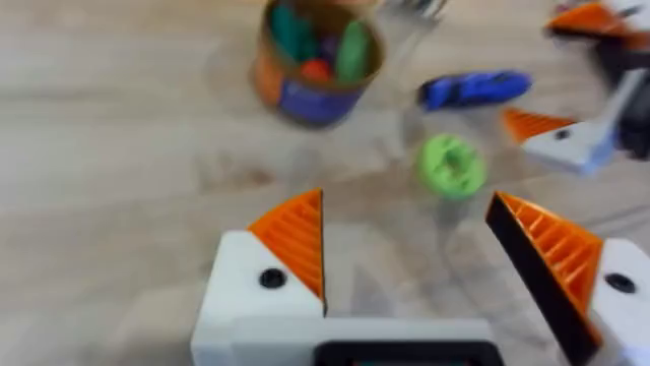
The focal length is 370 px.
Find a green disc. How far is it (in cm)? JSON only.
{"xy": [450, 163], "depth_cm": 48.8}
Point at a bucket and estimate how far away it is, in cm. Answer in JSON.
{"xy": [317, 102], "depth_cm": 38.9}
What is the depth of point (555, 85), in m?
0.68
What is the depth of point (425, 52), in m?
0.60
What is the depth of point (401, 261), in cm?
40.9
